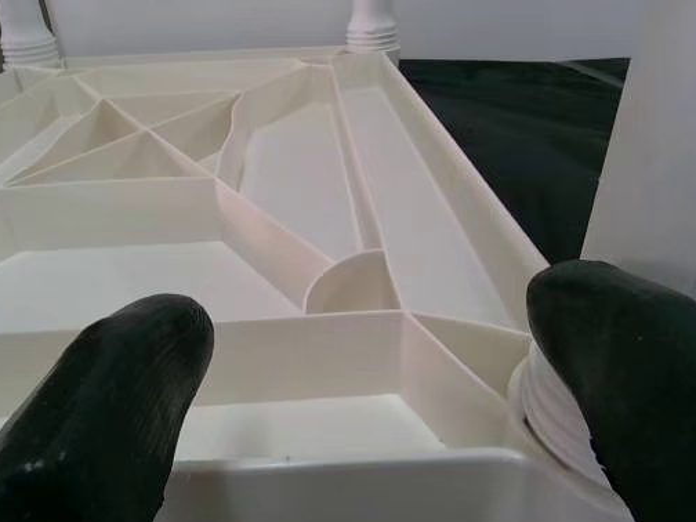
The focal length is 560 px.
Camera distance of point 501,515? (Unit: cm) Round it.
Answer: 13 cm
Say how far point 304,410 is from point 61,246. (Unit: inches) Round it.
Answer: 5 in
